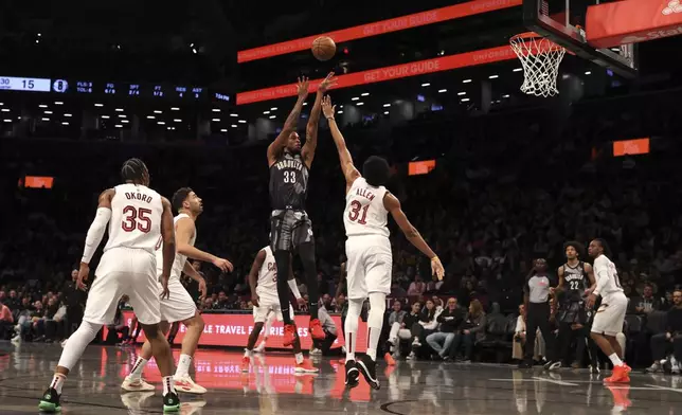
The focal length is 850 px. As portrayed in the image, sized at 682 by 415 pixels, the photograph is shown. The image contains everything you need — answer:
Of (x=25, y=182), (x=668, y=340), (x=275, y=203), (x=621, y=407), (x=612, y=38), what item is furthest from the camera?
(x=25, y=182)

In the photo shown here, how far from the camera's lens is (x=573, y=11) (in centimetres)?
1195

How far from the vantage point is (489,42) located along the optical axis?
23.8 metres

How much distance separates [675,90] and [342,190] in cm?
1121

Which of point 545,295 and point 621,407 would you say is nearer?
point 621,407

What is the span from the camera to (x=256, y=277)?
42.4 ft

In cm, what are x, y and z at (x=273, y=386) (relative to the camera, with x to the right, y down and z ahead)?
(-64, 170, 804)

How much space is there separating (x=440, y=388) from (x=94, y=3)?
31889 mm

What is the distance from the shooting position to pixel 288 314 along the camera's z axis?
956 cm

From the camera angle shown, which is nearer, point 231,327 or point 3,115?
point 231,327

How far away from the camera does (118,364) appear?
11703mm

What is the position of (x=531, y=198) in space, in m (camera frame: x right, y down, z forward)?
(5.36, -0.25, 23.94)

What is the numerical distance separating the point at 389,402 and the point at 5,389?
3399 mm

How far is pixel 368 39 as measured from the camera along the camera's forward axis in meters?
26.7

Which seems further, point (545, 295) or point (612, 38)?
point (545, 295)

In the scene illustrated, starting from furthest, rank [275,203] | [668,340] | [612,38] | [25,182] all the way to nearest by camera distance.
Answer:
[25,182] > [668,340] > [612,38] > [275,203]

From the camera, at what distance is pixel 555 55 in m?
14.7

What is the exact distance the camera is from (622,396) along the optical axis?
8430 millimetres

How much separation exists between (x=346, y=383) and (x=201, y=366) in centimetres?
438

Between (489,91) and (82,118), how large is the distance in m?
17.7

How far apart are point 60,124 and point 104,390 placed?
30.7m

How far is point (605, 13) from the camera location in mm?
11703

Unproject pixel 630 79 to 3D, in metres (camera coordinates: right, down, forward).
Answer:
(8.73, -3.85, 25.59)
